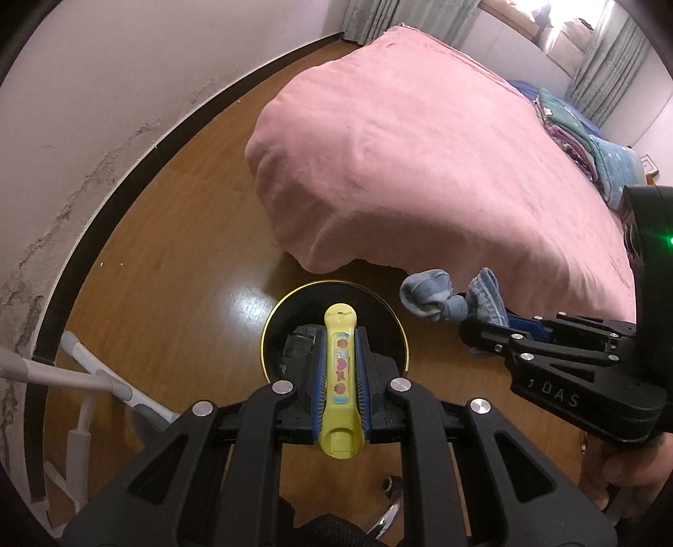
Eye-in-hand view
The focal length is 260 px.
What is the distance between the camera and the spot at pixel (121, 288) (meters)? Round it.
Looks like 0.54m.

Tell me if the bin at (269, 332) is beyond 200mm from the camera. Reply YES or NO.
YES.

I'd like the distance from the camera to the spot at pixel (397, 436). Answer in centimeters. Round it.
Approximately 7cm.

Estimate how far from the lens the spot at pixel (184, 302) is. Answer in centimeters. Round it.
About 58cm from the camera.

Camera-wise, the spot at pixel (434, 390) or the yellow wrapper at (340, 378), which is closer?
The yellow wrapper at (340, 378) is in front.

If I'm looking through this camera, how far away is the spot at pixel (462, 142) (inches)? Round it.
Roughly 18in.

